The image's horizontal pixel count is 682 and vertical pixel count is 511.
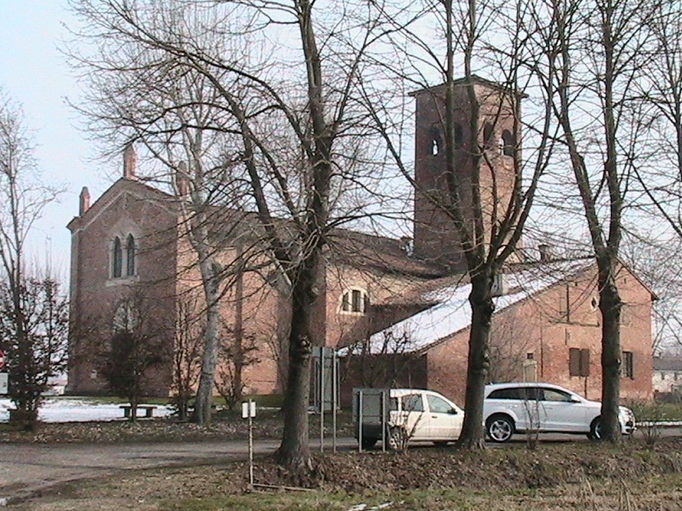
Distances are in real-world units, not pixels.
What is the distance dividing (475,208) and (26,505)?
10.3 metres

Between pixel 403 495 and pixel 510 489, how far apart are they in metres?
2.73

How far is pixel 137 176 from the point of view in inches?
774

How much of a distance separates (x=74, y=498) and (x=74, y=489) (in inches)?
36.0

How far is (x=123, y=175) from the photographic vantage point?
26.3 m

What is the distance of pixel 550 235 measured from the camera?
19.2 meters

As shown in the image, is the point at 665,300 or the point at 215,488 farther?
the point at 665,300

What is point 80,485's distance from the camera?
16.3 metres

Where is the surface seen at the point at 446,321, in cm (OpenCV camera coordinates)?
(465, 289, 4263)

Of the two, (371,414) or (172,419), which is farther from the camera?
(172,419)

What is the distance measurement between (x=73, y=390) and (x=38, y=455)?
31563 mm

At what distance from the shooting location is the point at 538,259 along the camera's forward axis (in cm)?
1949

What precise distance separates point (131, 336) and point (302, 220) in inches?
631

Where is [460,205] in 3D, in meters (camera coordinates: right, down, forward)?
(2.45, -1.03, 19.83)

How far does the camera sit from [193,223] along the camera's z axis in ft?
61.8

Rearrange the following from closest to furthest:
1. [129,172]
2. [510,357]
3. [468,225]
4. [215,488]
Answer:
[215,488] → [468,225] → [129,172] → [510,357]

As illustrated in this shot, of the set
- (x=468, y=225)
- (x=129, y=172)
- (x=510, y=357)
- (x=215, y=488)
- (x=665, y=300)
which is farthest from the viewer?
(x=510, y=357)

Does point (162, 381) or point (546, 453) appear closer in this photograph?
point (546, 453)

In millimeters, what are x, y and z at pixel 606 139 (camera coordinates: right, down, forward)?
(5975, -2621, 21800)

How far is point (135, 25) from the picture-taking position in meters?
17.2

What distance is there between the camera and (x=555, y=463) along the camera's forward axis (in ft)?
65.1

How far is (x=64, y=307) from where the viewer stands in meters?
28.3

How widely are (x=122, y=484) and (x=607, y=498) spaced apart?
7795 mm
